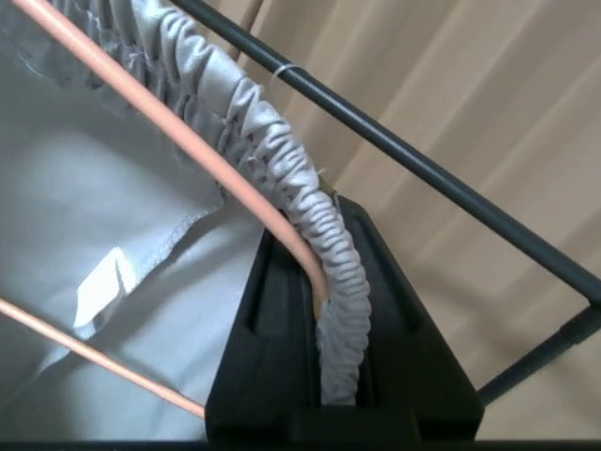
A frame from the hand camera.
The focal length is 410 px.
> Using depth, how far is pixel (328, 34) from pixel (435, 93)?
7.5 inches.
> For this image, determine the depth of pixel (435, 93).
24.6 inches.
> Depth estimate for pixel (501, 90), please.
23.2 inches.
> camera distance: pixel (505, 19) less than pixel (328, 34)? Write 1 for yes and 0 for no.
1
